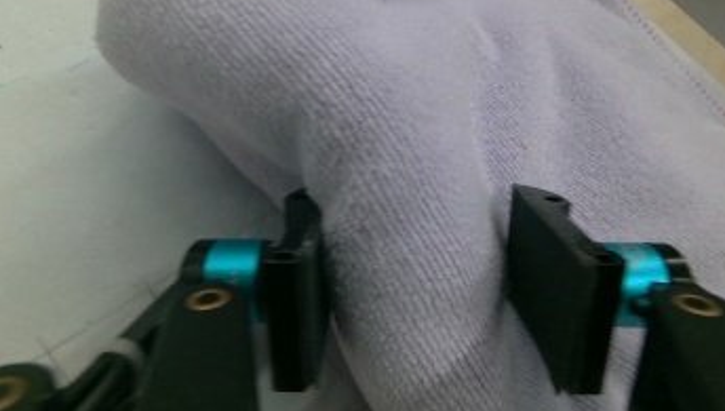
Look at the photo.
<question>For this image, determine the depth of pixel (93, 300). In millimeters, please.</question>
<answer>That's 92 millimeters.</answer>
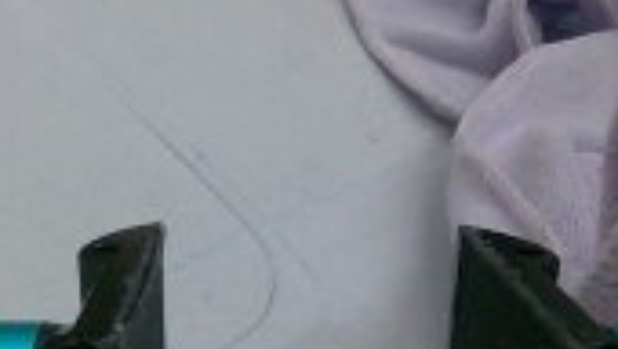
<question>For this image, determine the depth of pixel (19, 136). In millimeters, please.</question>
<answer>That's 198 millimeters.</answer>
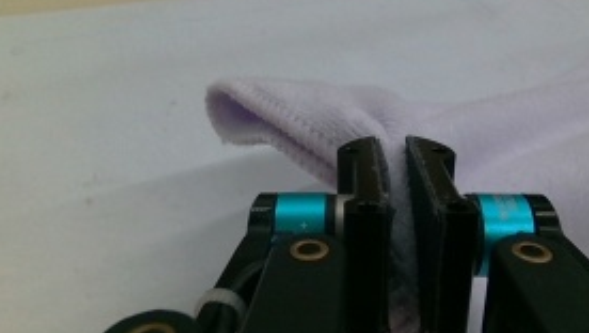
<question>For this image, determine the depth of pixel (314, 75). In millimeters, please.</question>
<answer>That's 253 millimeters.</answer>
